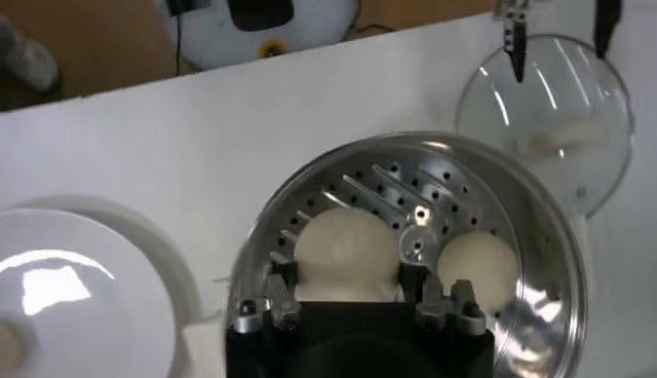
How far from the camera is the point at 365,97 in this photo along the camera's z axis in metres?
0.47

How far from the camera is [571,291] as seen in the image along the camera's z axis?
285 millimetres

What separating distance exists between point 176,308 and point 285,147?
264 mm

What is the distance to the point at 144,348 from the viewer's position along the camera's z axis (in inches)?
17.34

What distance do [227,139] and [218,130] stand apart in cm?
1.6

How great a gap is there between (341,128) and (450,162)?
0.18 metres

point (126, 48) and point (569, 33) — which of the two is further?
point (126, 48)

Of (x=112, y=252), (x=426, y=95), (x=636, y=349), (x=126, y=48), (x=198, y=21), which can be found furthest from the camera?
(x=126, y=48)

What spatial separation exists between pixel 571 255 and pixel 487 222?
0.251 ft

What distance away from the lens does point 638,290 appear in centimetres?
53.4

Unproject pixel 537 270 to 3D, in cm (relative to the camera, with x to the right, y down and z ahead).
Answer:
(19.9, 7.8, 32.3)

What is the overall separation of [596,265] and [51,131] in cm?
79.8

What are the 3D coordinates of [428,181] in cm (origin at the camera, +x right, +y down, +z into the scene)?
(9.5, -0.9, 33.3)

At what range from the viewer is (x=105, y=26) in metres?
1.06

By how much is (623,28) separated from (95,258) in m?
0.81

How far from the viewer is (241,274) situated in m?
0.28

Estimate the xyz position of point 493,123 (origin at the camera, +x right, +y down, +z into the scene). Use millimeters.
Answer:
(234, -97, 486)

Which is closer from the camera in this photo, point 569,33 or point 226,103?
point 226,103

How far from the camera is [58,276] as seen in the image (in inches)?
16.76

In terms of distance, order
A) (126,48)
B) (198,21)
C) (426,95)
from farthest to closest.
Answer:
1. (126,48)
2. (198,21)
3. (426,95)

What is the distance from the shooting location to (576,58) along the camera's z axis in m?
0.50

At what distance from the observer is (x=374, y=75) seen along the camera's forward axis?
1.540ft

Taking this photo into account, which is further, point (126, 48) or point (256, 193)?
point (126, 48)
